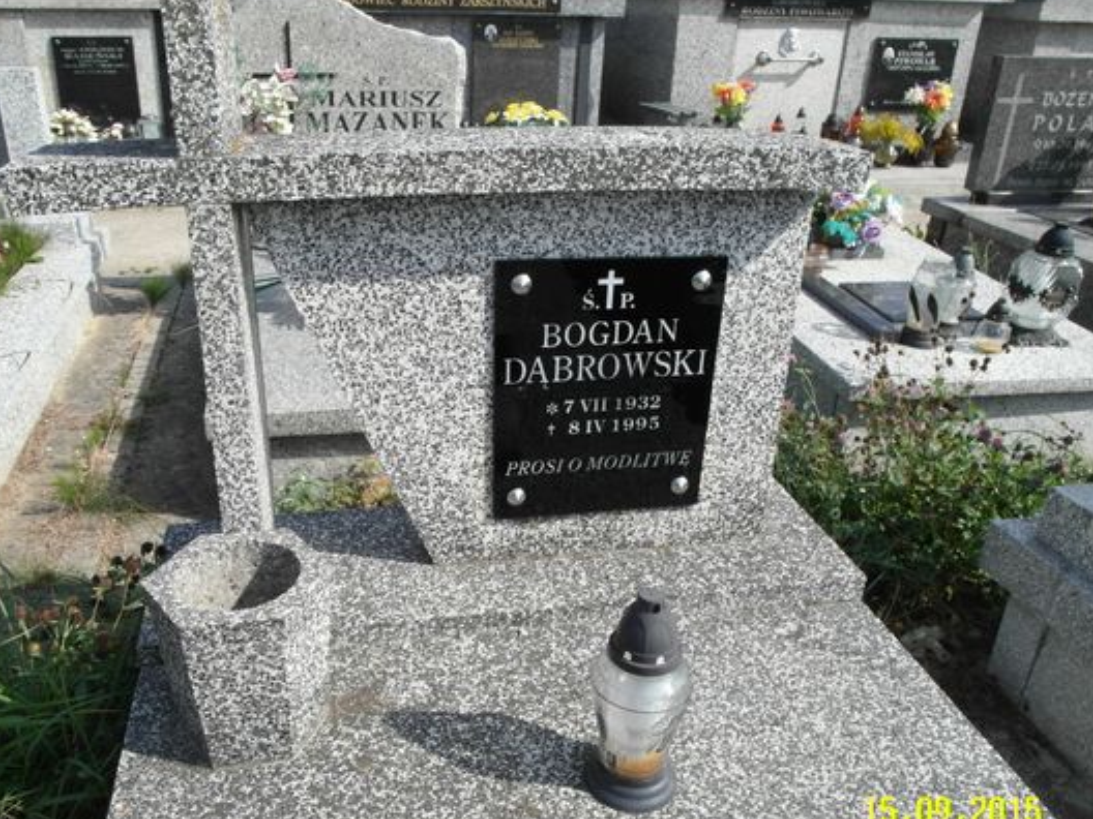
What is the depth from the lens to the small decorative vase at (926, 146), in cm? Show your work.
Opposite edges: (926, 122), (924, 163)
Actual size across the view ~ 31.2 cm
Apparent size = sqrt((926 - 924)**2 + (163 - 122)**2) = 41 px
Focal length ~ 920 px
Distance = focal length * actual size / apparent size = 920 * 31.2 / 41 = 700.1 cm
